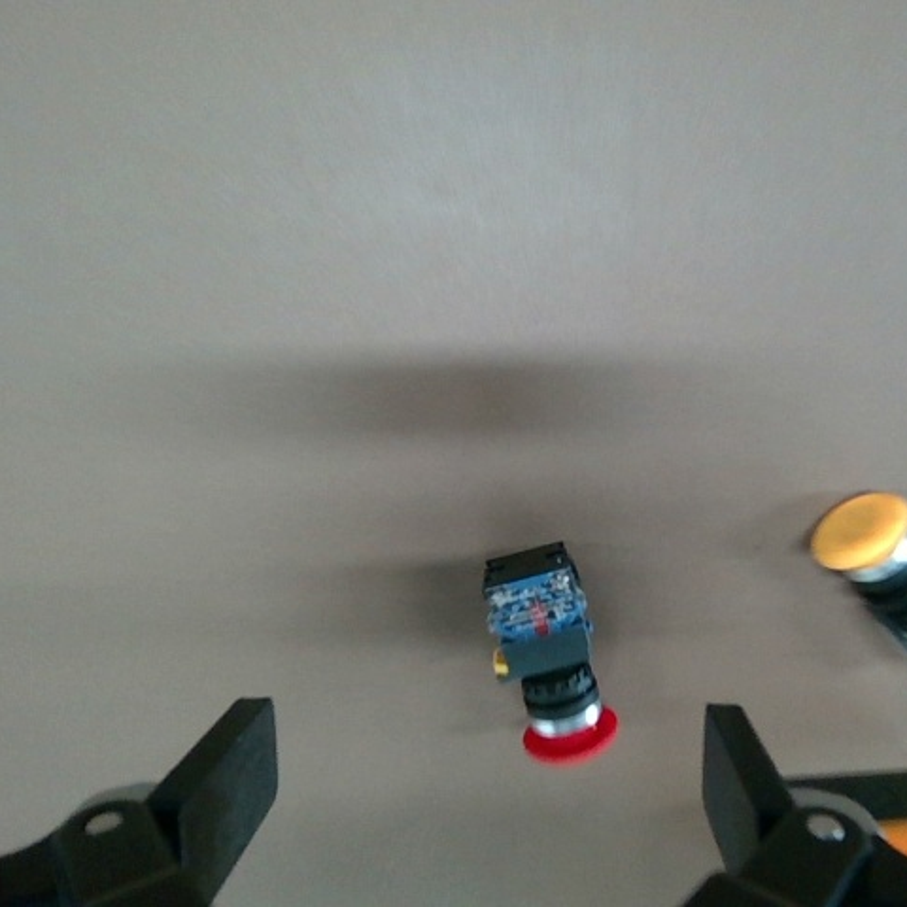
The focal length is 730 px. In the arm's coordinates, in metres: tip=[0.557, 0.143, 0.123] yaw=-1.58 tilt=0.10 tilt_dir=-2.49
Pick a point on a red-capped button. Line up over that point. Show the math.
Red-capped button: pixel (545, 652)
Spot straight below the gripper: (494, 544)
Offset right in the image ≈ 0.018 m
Offset up in the image ≈ -0.035 m
Image right, in the arm's axes = (cos(yaw), sin(yaw)) = (cos(-1.58), sin(-1.58)) = (-0.009, -1.000)
Image up, in the arm's axes = (-sin(yaw), cos(yaw)) = (1.000, -0.009)
Move = offset right × image right + offset up × image up = 0.018 × (-0.009, -1.000) + (-0.035) × (1.000, -0.009) = (-0.035, -0.018) m
Target = tip + move = (0.557, 0.143) + (-0.035, -0.018) = (0.522, 0.125) m
Length of the move = √((-0.035)² + (-0.018)²) = 0.039 m
Lined up before moving (within 0.02 m)? 0.039 ≥ 0.02, so no
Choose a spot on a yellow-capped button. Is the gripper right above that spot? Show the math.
Yellow-capped button: pixel (900, 582)
Spot straight below the gripper: (494, 544)
Offset right in the image ≈ 0.151 m
Offset up in the image ≈ -0.012 m
Image right, in the arm's axes = (cos(yaw), sin(yaw)) = (cos(-1.58), sin(-1.58)) = (-0.009, -1.000)
Image up, in the arm's axes = (-sin(yaw), cos(yaw)) = (1.000, -0.009)
Move = offset right × image right + offset up × image up = 0.151 × (-0.009, -1.000) + (-0.012) × (1.000, -0.009) = (-0.013, -0.151) m
Target = tip + move = (0.557, 0.143) + (-0.013, -0.151) = (0.544, -0.008) m
Length of the move = √((-0.013)² + (-0.151)²) = 0.152 m
Lined up (within 0.02 m)? 0.152 ≥ 0.02, so no
